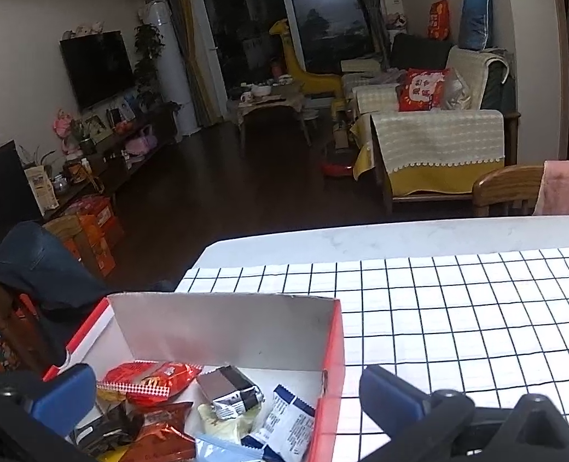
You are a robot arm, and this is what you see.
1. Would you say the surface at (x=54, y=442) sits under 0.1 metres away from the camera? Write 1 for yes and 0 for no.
1
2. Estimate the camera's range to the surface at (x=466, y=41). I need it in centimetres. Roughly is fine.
207 centimetres
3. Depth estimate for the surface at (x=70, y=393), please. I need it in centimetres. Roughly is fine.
9 centimetres
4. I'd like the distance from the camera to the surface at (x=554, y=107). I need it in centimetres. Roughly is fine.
182 centimetres
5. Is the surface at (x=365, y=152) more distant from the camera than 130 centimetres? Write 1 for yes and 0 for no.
1
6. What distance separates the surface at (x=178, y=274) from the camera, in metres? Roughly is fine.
2.04 metres
